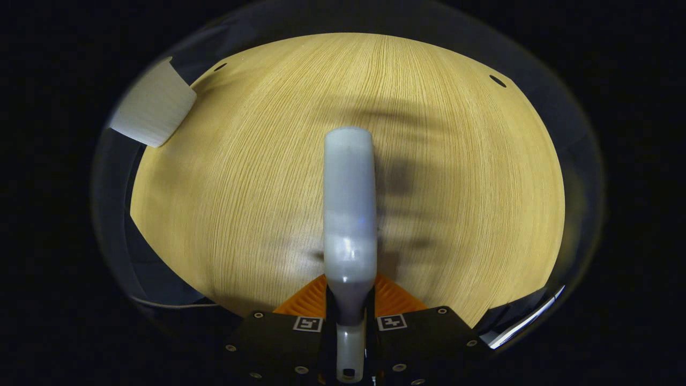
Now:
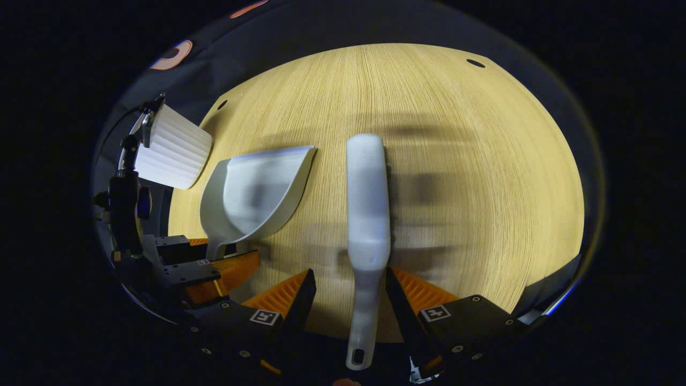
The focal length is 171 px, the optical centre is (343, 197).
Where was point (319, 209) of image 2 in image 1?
[290, 193]
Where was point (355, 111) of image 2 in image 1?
[357, 92]
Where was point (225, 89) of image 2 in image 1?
[230, 53]
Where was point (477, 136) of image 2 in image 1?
[481, 151]
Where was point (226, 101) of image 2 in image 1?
[226, 63]
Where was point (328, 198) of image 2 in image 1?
[303, 182]
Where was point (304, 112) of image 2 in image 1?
[300, 83]
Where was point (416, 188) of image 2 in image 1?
[407, 190]
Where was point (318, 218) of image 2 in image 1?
[286, 203]
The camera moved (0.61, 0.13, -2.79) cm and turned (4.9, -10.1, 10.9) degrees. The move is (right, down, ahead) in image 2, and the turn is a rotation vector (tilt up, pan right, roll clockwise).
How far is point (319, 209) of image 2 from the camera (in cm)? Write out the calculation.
Same point in image 1: (290, 193)
Lens distortion: small
Without the rotation = (290, 193) rotated by (-4.9, 10.1, -10.9) degrees = (323, 214)
Shift in y = 214 - 209 = 5 px, too small to triangulate
Depth by eye ≈ 18.4 cm
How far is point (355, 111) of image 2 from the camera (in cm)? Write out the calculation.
Same point in image 1: (357, 92)
Lens distortion: too large to triangulate
Depth by eye ≈ 20.2 cm
